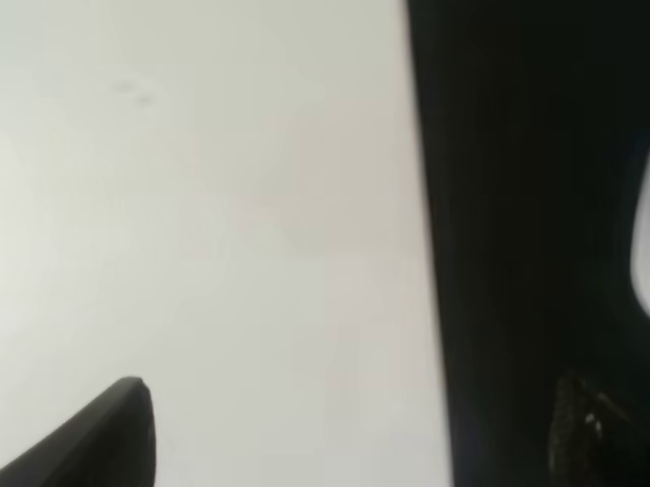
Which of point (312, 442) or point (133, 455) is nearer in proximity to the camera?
point (133, 455)

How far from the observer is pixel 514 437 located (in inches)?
10.90

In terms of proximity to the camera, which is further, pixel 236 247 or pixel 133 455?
pixel 236 247

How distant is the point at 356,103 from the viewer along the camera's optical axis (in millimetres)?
255

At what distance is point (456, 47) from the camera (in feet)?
0.80

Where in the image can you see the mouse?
(642, 245)

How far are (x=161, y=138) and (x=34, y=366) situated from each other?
114 mm

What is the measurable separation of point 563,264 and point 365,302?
3.35 inches

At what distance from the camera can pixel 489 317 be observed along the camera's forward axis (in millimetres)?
265

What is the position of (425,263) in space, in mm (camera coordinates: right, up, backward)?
(41, -7, -267)

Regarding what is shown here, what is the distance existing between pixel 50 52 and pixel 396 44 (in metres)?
0.14

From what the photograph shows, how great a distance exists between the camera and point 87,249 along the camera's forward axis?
260 millimetres

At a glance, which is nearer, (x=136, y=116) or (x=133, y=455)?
(x=133, y=455)

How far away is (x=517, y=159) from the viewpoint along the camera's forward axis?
252 millimetres

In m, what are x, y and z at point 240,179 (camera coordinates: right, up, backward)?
(-0.038, 0.029, -0.258)

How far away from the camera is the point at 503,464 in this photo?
280mm

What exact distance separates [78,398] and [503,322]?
0.19m

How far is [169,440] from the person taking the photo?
27.7cm
